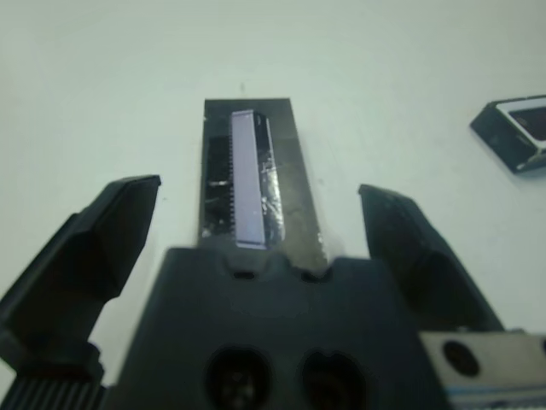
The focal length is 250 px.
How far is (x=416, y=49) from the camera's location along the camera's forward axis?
0.239 meters

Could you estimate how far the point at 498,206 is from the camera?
148 mm

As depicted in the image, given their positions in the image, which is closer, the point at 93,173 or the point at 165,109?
the point at 93,173

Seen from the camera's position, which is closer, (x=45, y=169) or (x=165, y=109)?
(x=45, y=169)

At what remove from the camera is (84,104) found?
18.3 cm

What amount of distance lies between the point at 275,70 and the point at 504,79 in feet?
0.692

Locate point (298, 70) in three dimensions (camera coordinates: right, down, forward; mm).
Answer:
(32, -115, 213)

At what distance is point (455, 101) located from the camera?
0.199m

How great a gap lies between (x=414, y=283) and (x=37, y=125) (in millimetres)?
236

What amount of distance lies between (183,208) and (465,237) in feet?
0.512

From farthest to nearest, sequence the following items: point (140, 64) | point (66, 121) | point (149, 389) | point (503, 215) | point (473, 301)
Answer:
point (140, 64)
point (66, 121)
point (503, 215)
point (473, 301)
point (149, 389)

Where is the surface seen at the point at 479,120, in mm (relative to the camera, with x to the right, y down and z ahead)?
(155, -61, 175)

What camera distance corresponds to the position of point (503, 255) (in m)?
0.132

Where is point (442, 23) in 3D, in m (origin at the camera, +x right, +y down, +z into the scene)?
(0.202, -0.203, 0.272)

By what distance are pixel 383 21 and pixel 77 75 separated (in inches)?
11.87

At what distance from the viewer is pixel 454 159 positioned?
0.546 ft

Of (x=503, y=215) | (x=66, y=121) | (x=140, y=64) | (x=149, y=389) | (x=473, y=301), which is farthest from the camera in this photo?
(x=140, y=64)

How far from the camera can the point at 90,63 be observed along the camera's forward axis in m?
0.211

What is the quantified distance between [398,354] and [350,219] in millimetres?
104

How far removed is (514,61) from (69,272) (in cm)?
38.8

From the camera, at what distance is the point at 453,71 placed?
222mm

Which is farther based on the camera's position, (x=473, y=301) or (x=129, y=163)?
(x=129, y=163)

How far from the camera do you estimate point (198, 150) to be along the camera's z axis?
163 mm
